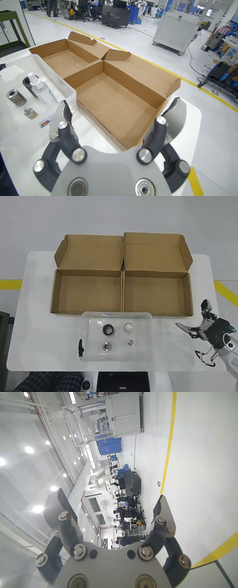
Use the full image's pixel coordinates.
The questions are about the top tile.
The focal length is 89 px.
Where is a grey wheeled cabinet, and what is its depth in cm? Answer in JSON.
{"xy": [175, 31], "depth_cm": 226.8}
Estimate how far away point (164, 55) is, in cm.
228.3
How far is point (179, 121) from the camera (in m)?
0.082
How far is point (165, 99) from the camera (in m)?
0.311
